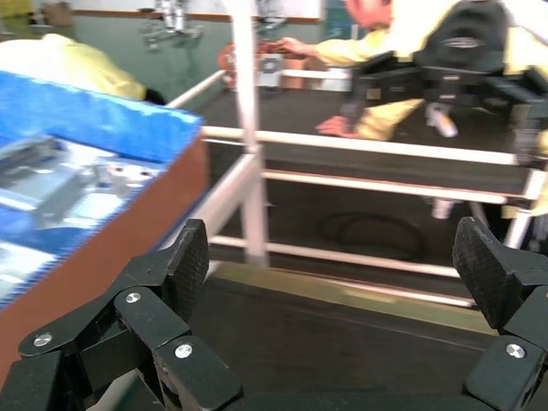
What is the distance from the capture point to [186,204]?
41.7 cm

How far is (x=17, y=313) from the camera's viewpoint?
22.2 cm

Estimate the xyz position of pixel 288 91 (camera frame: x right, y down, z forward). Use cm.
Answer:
(6.1, -46.2, 158.6)

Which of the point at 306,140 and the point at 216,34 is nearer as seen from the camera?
the point at 306,140

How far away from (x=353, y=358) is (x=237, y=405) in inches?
18.91

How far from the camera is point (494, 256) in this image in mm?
120

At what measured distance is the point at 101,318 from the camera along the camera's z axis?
10.7 centimetres

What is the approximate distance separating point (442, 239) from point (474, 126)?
1.320ft

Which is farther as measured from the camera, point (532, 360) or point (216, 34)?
point (216, 34)

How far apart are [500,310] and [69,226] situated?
38.8 centimetres

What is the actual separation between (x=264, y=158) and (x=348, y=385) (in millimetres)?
704

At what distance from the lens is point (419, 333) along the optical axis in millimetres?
534

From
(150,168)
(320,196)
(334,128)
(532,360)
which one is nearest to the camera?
(532,360)

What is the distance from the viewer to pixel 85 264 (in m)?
0.269

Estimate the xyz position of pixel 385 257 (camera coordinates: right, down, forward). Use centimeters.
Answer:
(36.8, 17.0, 125.8)

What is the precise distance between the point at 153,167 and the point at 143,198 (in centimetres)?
15.6

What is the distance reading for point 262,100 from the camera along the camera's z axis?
1.489 metres

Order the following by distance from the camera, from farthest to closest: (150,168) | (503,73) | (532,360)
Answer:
(150,168)
(503,73)
(532,360)

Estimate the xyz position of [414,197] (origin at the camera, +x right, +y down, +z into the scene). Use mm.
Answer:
(578, -31, 1556)

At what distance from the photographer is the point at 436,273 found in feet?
3.646

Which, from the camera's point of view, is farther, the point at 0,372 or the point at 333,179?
the point at 333,179

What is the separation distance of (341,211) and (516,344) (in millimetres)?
1423

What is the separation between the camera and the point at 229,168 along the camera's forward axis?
0.551 metres
